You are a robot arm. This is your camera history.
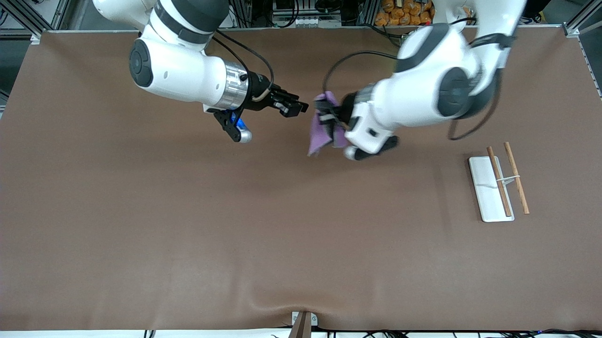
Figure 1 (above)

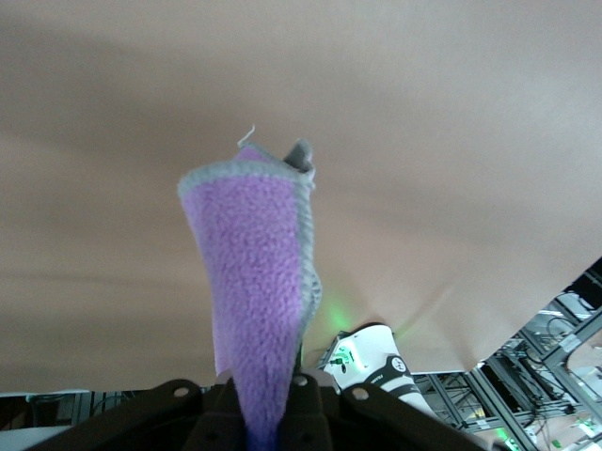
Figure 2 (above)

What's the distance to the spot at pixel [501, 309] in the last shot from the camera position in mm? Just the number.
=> 1115
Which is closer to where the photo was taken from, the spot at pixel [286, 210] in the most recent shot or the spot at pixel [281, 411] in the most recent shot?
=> spot at pixel [281, 411] in the most recent shot
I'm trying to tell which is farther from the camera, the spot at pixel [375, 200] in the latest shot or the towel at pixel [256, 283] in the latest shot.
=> spot at pixel [375, 200] in the latest shot
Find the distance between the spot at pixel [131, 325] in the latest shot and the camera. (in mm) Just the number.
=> 657
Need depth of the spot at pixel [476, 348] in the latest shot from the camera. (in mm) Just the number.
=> 1245
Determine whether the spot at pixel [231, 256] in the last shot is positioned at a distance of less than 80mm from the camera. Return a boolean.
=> False
